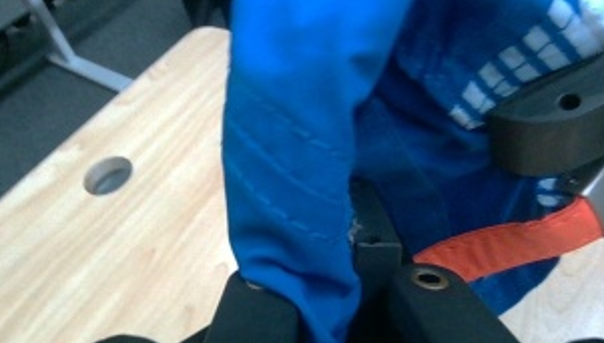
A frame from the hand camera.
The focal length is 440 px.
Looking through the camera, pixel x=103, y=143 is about 45.5cm away.
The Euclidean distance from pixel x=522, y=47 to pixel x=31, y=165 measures 156.3cm.
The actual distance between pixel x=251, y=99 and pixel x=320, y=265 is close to 3.0cm.
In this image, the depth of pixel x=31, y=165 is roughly 135.0cm.
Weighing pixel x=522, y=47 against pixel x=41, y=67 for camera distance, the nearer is pixel x=522, y=47.
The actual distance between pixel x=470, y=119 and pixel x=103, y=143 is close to 44.6cm.
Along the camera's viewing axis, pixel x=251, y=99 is 7.5cm out.
